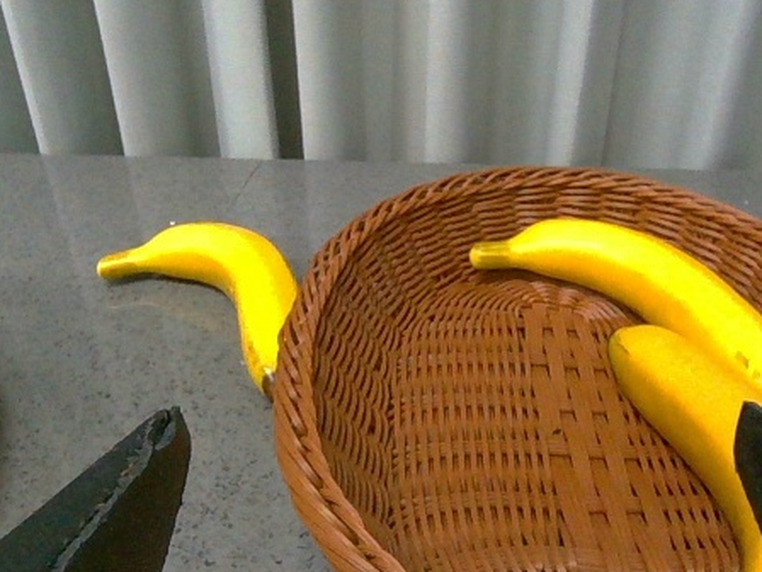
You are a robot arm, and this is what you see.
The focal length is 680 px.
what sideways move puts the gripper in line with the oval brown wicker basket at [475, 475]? About 29 mm to the right, I think.
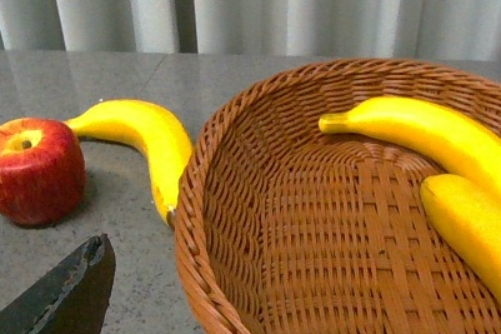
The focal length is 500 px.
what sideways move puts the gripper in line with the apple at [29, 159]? About 160 mm to the left, I think.
